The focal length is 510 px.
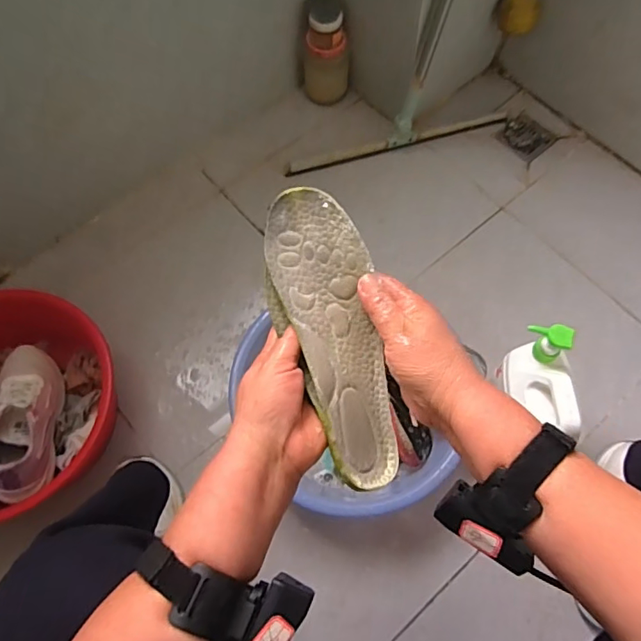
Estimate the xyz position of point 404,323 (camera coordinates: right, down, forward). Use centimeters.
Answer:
(6.1, 0.2, 36.9)

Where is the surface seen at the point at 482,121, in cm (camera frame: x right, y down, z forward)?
(35.3, -43.2, 111.7)

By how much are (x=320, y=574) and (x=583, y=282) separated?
69.7 centimetres

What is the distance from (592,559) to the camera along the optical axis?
27.7cm

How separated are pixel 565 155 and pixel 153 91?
0.81 meters

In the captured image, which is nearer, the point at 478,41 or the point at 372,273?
the point at 372,273

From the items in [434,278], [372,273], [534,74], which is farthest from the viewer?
[534,74]

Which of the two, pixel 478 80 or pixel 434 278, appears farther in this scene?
pixel 478 80

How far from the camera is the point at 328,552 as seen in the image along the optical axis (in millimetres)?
775

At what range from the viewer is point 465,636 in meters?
0.72

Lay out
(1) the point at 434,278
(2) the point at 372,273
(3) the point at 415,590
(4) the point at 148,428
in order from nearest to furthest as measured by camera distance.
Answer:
1. (2) the point at 372,273
2. (3) the point at 415,590
3. (4) the point at 148,428
4. (1) the point at 434,278

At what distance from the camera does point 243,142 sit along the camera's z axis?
106.7 cm

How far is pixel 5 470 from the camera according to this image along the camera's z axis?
2.220ft

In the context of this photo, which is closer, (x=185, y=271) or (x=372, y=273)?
(x=372, y=273)

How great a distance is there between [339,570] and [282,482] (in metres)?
0.49

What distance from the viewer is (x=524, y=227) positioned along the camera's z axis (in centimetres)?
100.0

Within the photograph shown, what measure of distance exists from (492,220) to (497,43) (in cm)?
40.7

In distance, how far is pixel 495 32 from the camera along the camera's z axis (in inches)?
42.18

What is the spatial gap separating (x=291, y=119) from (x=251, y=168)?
5.65 inches

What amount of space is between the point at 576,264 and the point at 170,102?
809 millimetres

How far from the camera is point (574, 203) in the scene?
100.8cm

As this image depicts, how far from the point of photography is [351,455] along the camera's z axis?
373 millimetres

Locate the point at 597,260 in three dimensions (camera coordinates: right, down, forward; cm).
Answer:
(52.7, -11.3, 96.4)
